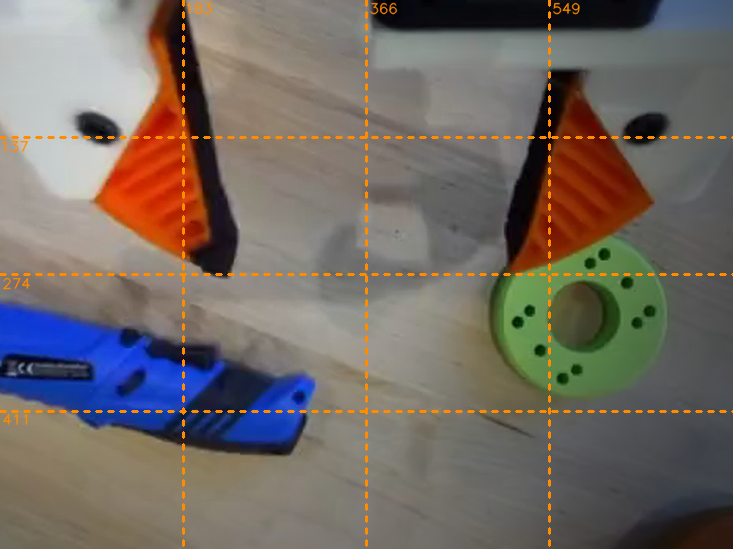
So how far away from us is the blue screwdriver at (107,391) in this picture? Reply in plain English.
Roughly 11.1 inches from the viewpoint.

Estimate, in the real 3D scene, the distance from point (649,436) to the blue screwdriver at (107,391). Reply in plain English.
They're about 11.4 inches apart.

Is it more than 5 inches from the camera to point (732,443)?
yes

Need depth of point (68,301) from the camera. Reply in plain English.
I'd estimate 12.9 inches.

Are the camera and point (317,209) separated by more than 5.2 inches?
yes

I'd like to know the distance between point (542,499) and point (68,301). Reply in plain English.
Looks like 11.4 inches.

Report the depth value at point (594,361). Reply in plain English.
11.7 inches, roughly.

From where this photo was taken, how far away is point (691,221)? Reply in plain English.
I'd say 12.3 inches.

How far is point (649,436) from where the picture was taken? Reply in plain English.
I'd estimate 12.5 inches.

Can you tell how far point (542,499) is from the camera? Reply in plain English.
About 12.6 inches from the camera.

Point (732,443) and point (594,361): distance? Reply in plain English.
Estimated: 3.9 inches.

